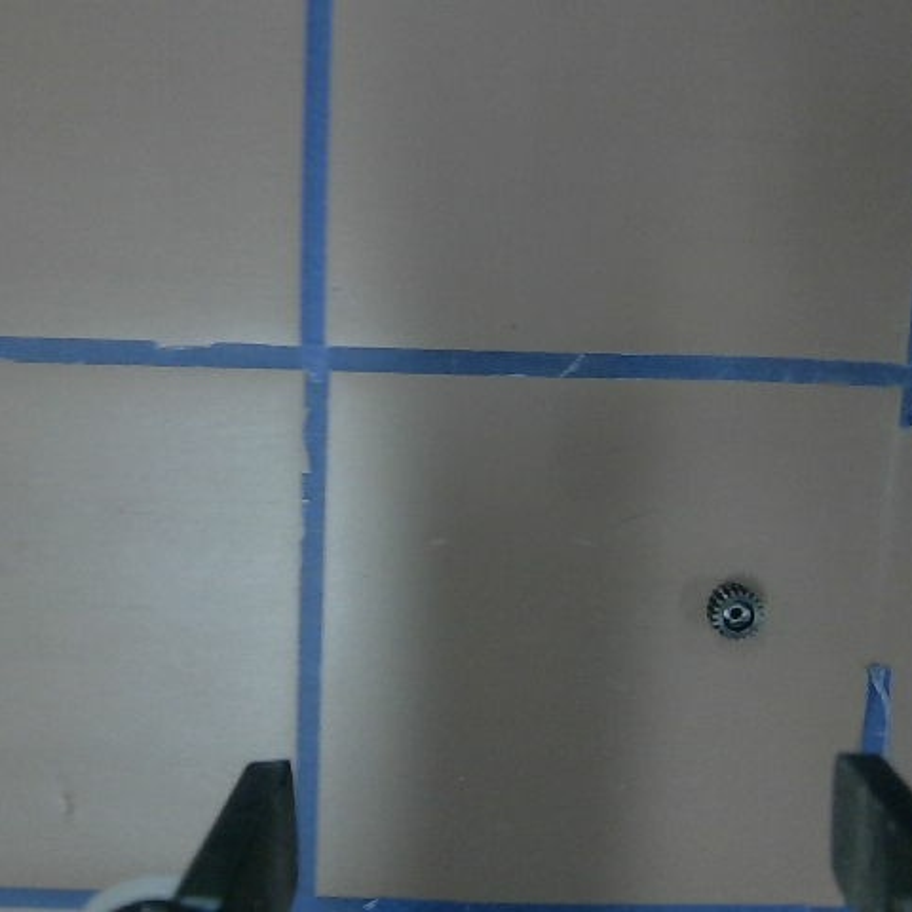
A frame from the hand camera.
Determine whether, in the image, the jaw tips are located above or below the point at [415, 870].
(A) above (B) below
(A)
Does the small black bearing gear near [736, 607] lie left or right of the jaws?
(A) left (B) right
(B)
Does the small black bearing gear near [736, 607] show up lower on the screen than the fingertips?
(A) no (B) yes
(A)
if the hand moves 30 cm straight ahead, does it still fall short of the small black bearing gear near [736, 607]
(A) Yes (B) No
(B)
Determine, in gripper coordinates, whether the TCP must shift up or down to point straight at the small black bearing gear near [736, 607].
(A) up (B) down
(B)
